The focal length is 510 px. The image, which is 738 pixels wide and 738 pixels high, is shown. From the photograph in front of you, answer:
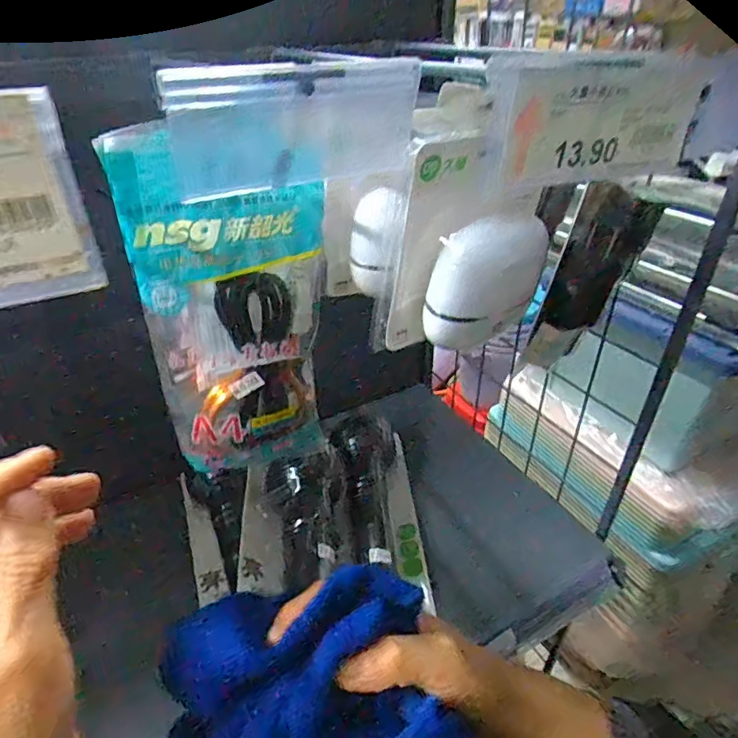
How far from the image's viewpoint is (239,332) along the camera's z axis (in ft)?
1.08

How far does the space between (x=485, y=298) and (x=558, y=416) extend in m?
0.34

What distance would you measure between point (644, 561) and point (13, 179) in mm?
1473

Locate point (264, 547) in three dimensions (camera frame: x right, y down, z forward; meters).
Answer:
(-0.097, 0.166, 0.474)

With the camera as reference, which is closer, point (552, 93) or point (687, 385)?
point (552, 93)

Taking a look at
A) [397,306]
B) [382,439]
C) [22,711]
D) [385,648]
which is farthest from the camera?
[382,439]

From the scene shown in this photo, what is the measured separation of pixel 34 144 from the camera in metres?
0.11

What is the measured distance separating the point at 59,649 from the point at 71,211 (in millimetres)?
163

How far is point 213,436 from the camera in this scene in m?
0.36

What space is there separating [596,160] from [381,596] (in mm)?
212

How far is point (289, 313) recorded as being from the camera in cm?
33.1

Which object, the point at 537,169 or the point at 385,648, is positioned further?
the point at 385,648

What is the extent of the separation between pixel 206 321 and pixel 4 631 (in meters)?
0.19

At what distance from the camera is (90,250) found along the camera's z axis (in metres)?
0.12

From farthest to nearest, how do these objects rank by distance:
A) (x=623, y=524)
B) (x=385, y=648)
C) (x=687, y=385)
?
(x=623, y=524) → (x=687, y=385) → (x=385, y=648)

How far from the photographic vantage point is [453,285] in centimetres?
26.1

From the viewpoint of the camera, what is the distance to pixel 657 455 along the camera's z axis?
53.13 inches

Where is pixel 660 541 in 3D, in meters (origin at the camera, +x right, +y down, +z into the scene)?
(0.687, 0.407, 1.210)

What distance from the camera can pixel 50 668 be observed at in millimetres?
183

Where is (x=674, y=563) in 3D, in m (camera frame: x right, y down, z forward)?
(0.704, 0.449, 1.181)

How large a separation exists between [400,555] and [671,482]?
106.6cm

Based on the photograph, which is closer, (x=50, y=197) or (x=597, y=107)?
(x=50, y=197)

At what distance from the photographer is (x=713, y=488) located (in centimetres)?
123.4
